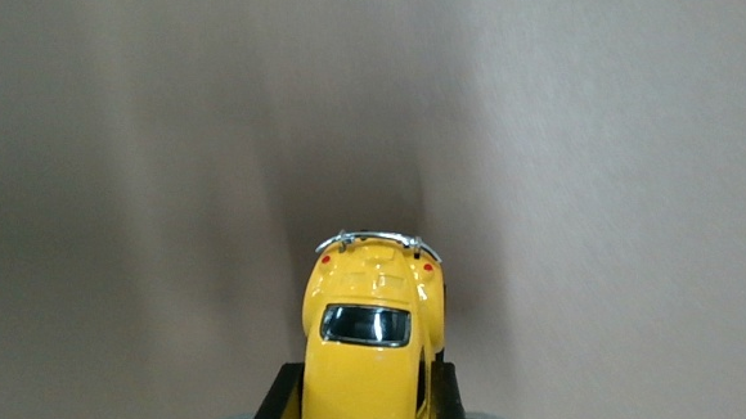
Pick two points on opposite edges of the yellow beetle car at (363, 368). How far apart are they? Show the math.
Actual span ≈ 3.7 cm
Edge pixels: (305, 367), (430, 370)
Apparent span = √((430 − 305)² + (370 − 367)²) = 125 px
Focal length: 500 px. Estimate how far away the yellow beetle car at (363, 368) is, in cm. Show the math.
Distance = focal length × actual span ÷ apparent span = 500 × 3.7 ÷ 125 = 14.8 cm
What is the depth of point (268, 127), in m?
0.191
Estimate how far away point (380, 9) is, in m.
0.181
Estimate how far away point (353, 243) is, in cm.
16.0
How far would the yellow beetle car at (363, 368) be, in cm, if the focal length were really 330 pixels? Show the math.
Distance = focal length × actual span ÷ apparent span = 330 × 3.7 ÷ 125 = 9.8 cm
